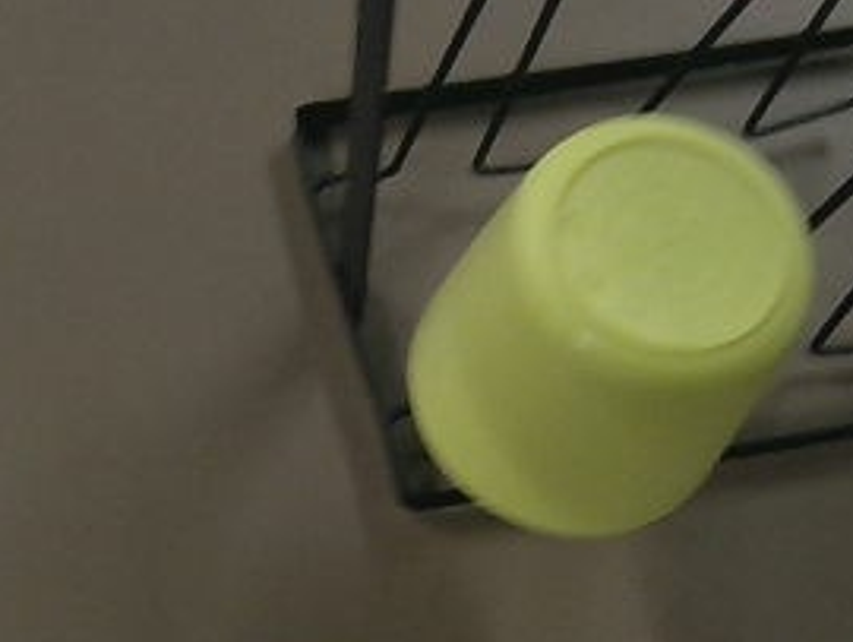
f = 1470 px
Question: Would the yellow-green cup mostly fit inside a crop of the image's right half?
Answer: yes

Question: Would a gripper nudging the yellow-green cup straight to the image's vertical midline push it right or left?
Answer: left

